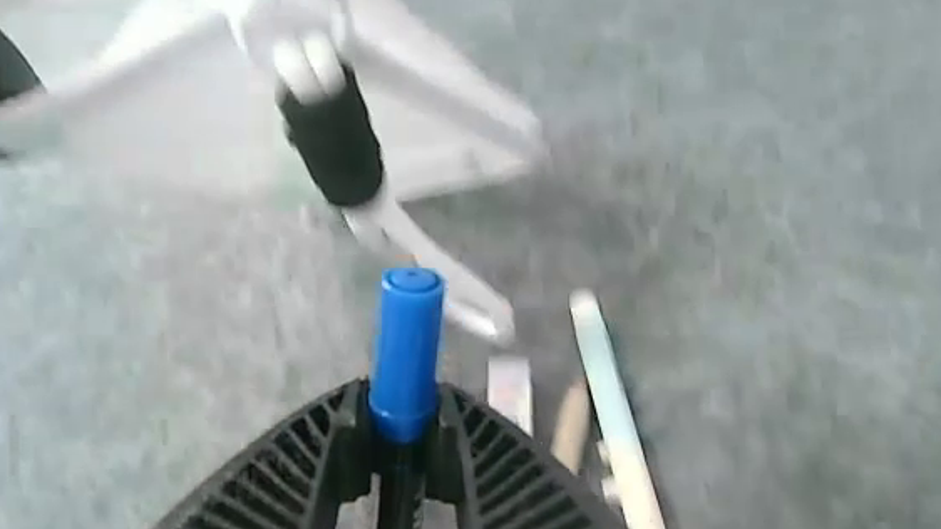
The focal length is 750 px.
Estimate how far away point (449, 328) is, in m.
0.324
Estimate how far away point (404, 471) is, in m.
0.124
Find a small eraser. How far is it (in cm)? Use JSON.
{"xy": [508, 372], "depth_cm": 29.4}
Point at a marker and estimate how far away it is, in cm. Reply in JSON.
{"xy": [404, 389], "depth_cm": 11.9}
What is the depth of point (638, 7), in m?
0.396
